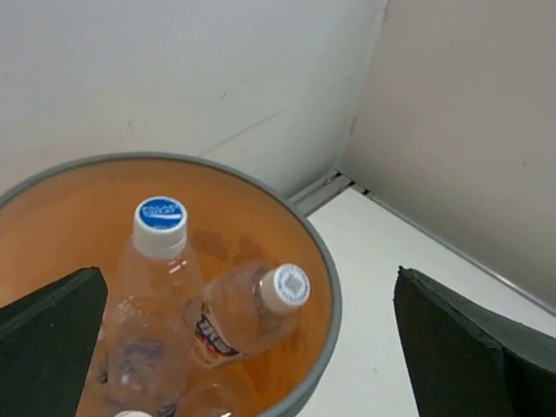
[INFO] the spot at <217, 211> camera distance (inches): 16.2
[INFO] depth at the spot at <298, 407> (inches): 11.0
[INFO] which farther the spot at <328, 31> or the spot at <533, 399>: spot at <328, 31>
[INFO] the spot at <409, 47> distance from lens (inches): 30.5
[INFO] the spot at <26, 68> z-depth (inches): 14.6
